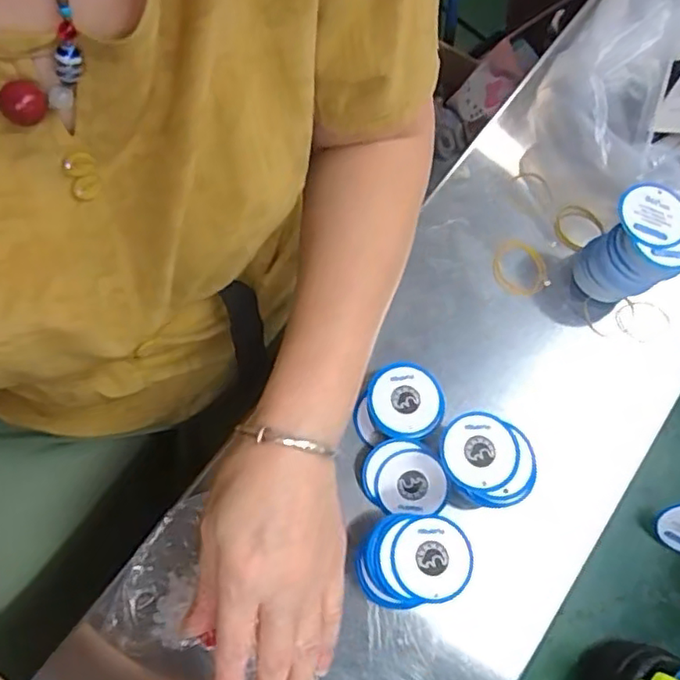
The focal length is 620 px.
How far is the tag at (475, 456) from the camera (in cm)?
39.5
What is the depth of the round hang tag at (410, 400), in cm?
42.4
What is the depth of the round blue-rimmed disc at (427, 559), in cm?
37.1
